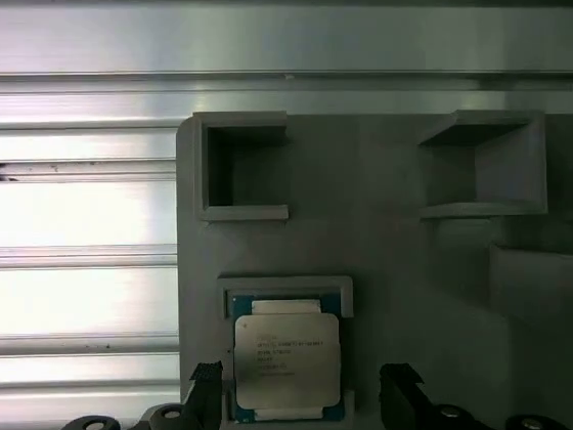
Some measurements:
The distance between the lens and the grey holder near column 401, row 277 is 182 millimeters.
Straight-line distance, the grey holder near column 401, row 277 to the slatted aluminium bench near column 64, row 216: 155 millimeters.
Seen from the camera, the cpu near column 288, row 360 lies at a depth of 164 millimeters.
